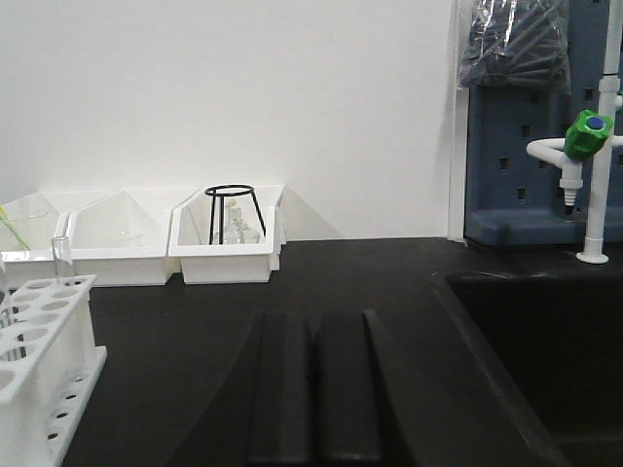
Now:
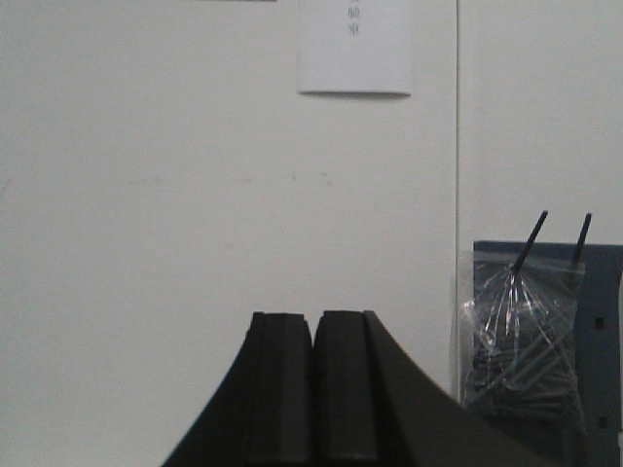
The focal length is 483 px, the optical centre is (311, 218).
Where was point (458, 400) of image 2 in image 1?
[453, 81]
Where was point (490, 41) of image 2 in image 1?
out of view
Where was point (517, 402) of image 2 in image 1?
[508, 69]
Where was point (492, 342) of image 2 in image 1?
[488, 15]
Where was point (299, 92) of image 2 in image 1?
out of view
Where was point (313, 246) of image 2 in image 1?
out of view
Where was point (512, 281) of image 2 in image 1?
out of view
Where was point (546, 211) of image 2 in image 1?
out of view
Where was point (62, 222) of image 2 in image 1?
out of view
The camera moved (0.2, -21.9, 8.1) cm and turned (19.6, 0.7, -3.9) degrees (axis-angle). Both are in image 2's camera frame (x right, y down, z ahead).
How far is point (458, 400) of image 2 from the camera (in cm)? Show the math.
Same point in image 1: (453, 81)
Lens distortion: small
With the camera's turn undone = (453, 81) rotated by (-19.6, -0.7, 3.9) degrees = (445, 259)
Parallax in y = 259 - 400 = -141 px
Pixels from centre = 259 - 218 = 41 px
Depth = (focal length × move down - pixels from centre × move ahead) / parallax = (483 × (-21.9) - 41 × 8.1) / (-141) = (-10577.7 - 332.1) / (-141) = -10909.8 / (-141) = 77.4 cm
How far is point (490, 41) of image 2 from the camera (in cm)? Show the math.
Same point in image 1: out of view, so can't triangulate
Depth by eye ≈ 86.6 cm
